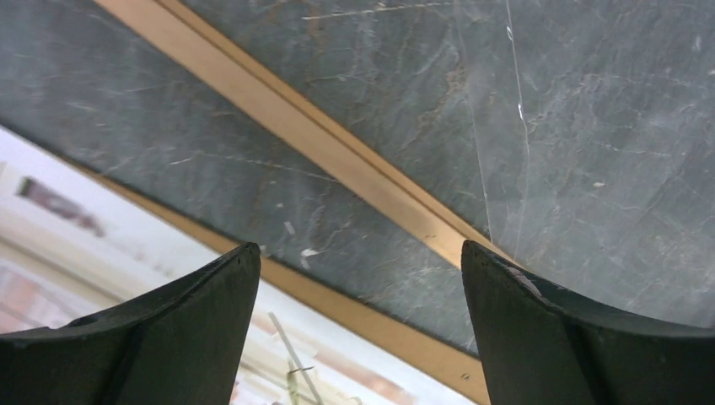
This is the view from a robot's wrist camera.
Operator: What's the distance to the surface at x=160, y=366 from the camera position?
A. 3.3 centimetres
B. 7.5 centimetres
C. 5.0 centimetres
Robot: B.
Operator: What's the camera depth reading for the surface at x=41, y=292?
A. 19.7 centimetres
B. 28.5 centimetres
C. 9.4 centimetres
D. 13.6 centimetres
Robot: A.
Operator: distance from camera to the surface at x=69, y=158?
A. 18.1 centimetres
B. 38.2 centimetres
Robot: A.
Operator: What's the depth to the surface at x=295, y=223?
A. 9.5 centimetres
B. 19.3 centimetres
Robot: B.
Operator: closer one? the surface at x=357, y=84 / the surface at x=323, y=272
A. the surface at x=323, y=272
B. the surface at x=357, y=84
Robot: B.
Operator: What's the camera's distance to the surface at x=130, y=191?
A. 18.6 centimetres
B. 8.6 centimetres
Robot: A.
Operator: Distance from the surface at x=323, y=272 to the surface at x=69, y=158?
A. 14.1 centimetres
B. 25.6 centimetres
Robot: A.
